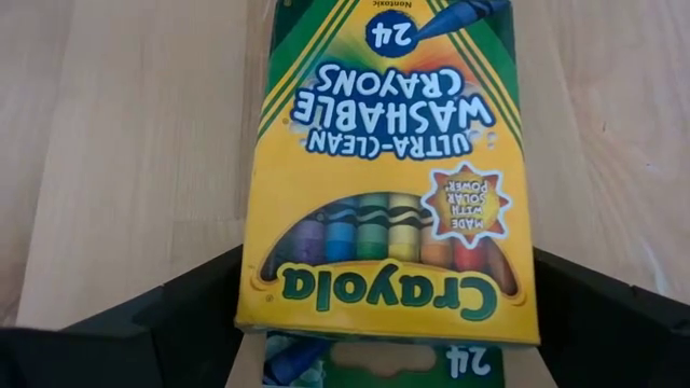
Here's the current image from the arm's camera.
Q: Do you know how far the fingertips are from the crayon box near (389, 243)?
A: 2.6 centimeters
